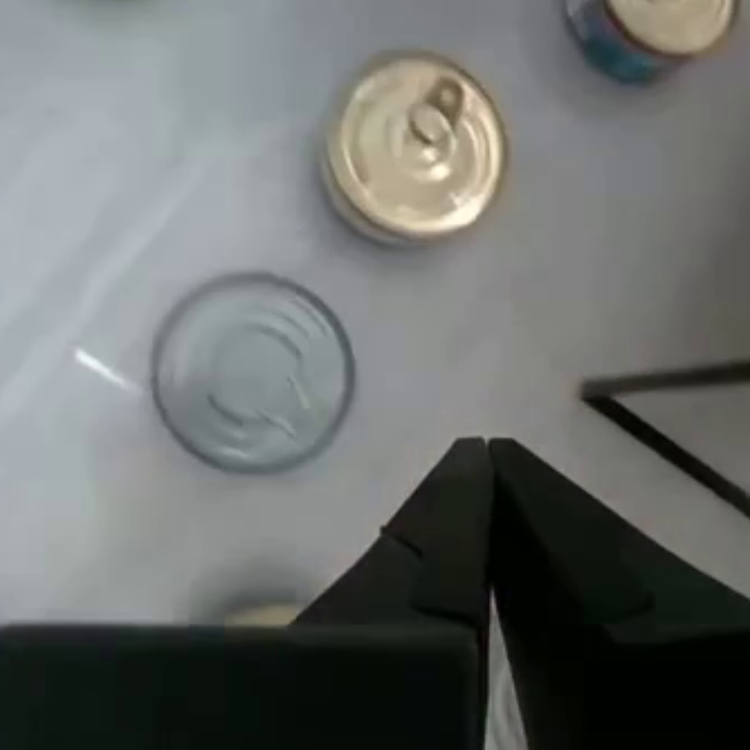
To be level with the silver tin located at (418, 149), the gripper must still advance 24.8 cm.
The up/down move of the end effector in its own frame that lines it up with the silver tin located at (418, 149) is 2.9 cm up.
